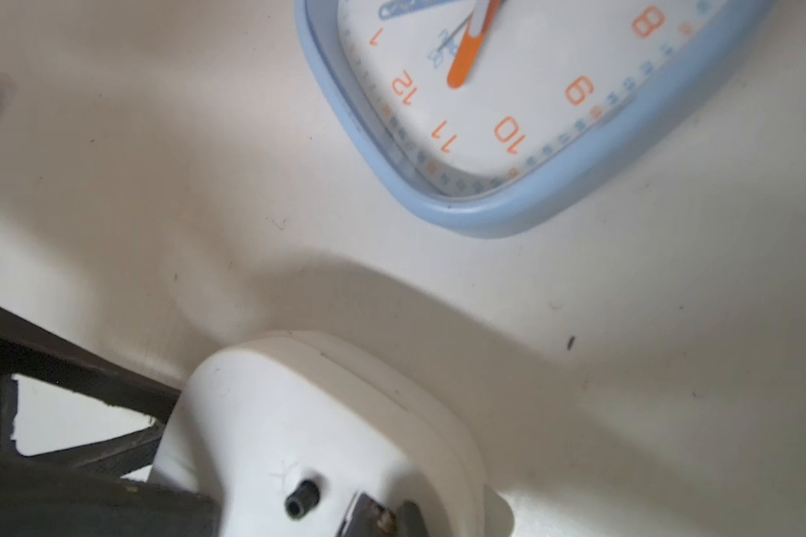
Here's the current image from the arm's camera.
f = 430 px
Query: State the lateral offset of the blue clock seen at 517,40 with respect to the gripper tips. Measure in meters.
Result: About 0.030 meters to the right.
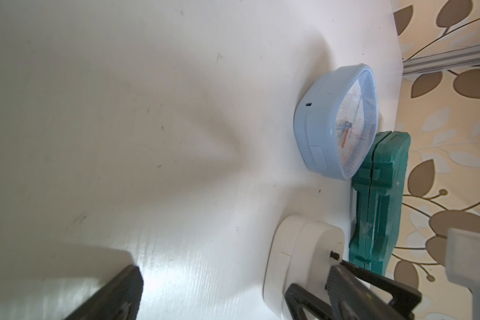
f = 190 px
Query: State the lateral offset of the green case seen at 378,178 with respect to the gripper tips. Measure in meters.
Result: About 0.230 meters to the right.
